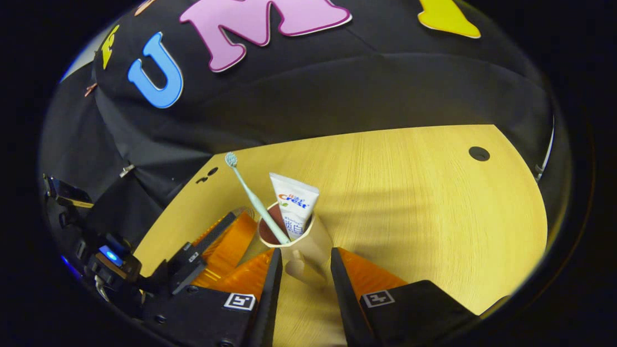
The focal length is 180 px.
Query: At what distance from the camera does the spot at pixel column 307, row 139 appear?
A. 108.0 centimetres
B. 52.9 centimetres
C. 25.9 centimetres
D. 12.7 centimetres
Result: B
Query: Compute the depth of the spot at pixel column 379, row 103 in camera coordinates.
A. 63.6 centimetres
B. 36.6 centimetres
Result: B
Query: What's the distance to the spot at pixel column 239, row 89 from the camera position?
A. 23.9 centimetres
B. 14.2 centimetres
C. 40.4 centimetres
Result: C
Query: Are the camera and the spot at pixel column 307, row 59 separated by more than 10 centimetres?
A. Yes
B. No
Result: A
